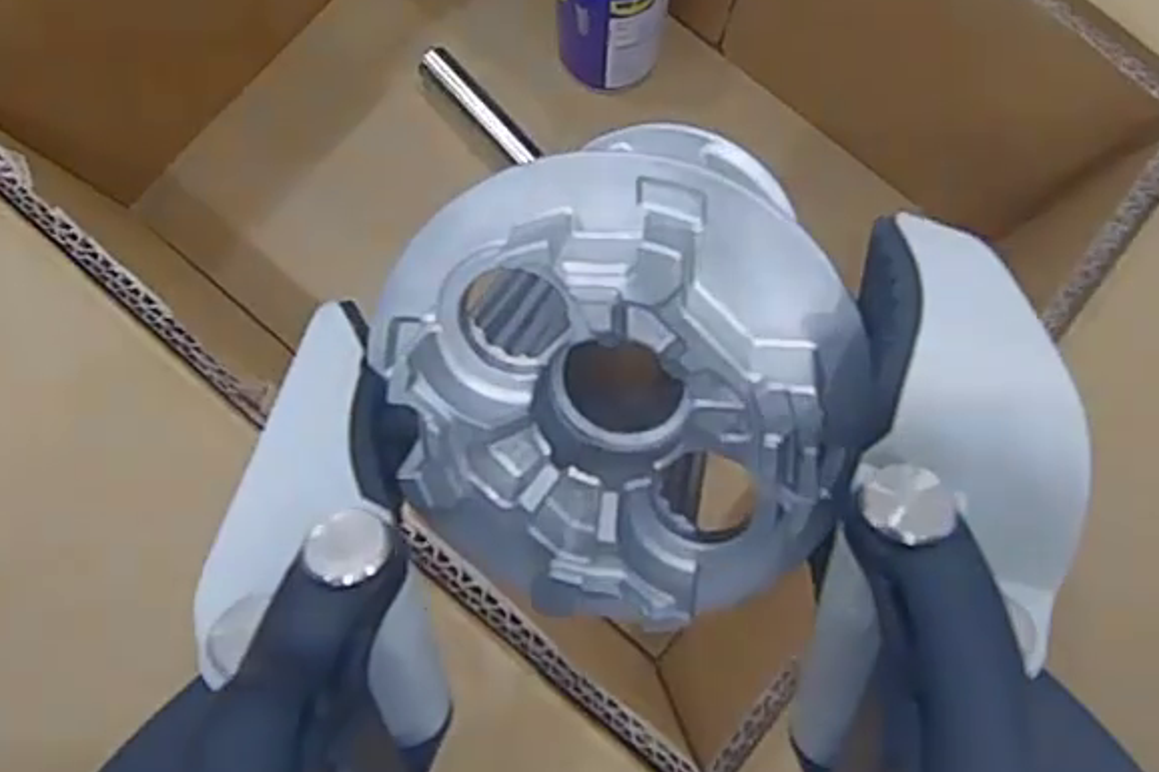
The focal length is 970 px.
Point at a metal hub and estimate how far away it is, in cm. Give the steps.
Position in the image: (616, 317)
Edges: (541, 159), (707, 609)
Apparent size = sqrt((707 - 541)**2 + (609 - 159)**2) = 480 px
Physical size ~ 5.7 cm
Depth = focal length * physical size / apparent size = 970 * 5.7 / 480 = 11.5 cm
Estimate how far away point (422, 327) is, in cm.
11.1
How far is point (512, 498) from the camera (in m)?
0.115
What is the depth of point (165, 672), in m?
0.205
